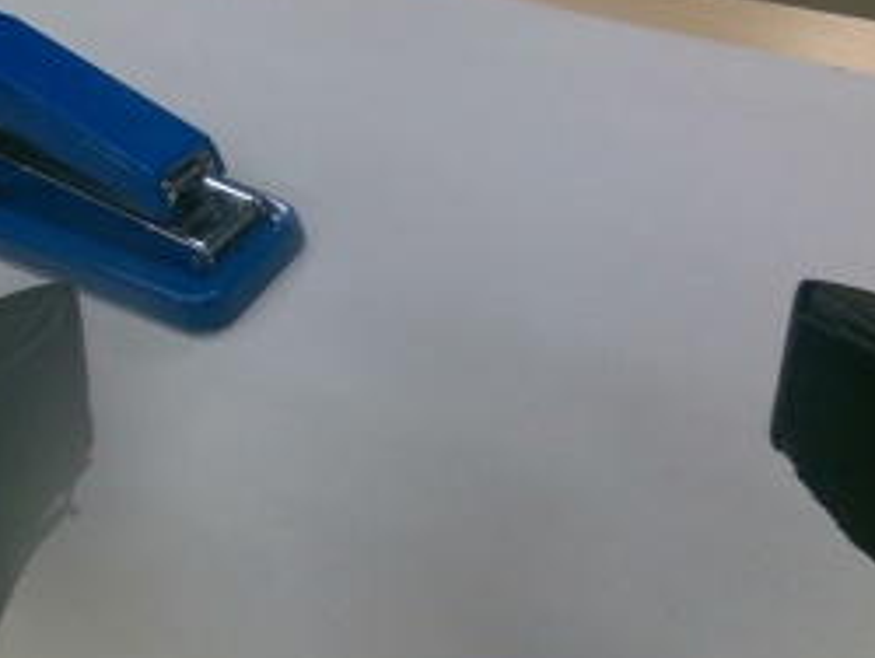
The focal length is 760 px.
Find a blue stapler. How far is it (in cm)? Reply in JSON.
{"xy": [57, 169], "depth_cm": 21.4}
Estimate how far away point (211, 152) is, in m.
0.204
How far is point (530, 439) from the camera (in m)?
0.171
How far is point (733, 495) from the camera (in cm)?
15.9
